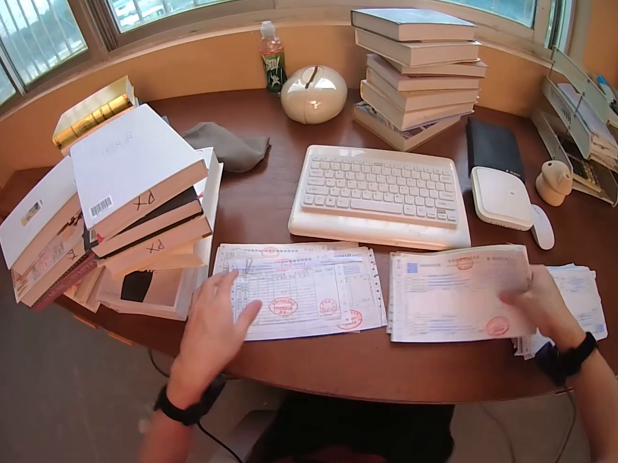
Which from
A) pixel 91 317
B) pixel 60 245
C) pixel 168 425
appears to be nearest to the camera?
pixel 168 425

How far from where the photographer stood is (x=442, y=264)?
16.91 inches

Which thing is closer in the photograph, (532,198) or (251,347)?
(251,347)

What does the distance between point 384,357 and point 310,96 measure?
0.574 metres

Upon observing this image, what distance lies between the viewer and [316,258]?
0.468 metres

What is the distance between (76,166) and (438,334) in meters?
0.591

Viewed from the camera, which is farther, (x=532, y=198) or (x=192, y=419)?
(x=532, y=198)

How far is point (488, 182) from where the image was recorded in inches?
19.03

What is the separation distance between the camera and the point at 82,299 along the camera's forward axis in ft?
1.284

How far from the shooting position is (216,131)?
0.600m

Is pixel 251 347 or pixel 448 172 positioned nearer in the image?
pixel 251 347

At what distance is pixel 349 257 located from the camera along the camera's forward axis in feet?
1.522

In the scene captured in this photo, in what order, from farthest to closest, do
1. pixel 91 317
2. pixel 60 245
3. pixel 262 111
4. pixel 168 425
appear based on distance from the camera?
pixel 262 111, pixel 91 317, pixel 60 245, pixel 168 425

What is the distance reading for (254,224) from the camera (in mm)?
533

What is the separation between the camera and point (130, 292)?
360 mm

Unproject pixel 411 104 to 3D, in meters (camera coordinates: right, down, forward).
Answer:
(0.218, -0.258, 0.523)

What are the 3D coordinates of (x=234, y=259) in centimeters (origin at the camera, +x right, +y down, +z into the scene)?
(-12.6, 4.8, 47.2)

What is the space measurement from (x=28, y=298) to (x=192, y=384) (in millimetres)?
343

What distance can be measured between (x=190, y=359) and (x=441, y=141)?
70.2 cm

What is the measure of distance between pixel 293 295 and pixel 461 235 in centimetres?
30.8

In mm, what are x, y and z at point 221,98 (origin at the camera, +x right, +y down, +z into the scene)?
(-265, -417, 797)

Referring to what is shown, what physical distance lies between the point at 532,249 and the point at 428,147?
0.338 meters

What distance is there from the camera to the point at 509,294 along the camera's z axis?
33.4cm
